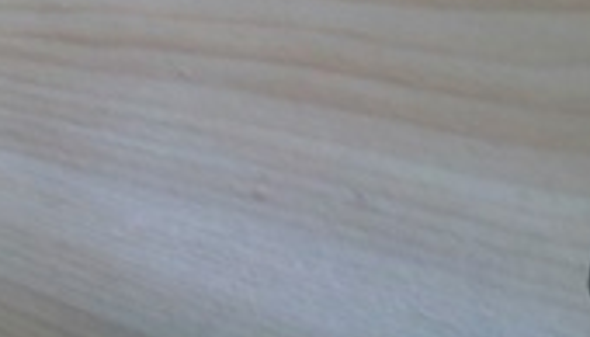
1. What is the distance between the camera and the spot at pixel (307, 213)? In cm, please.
15.4 centimetres
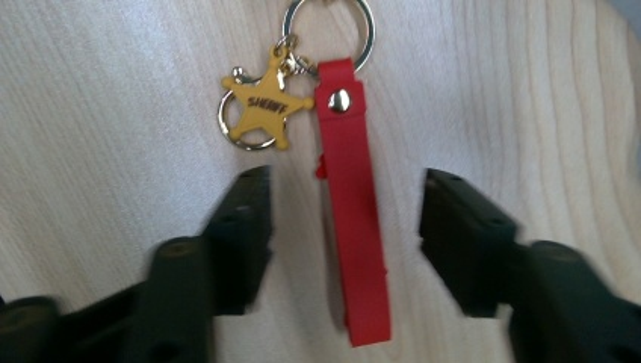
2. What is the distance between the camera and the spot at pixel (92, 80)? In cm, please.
11.0 centimetres
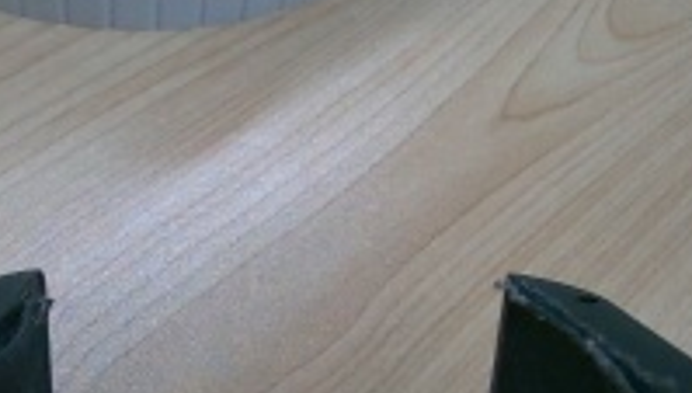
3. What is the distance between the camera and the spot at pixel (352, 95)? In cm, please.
17.2 centimetres
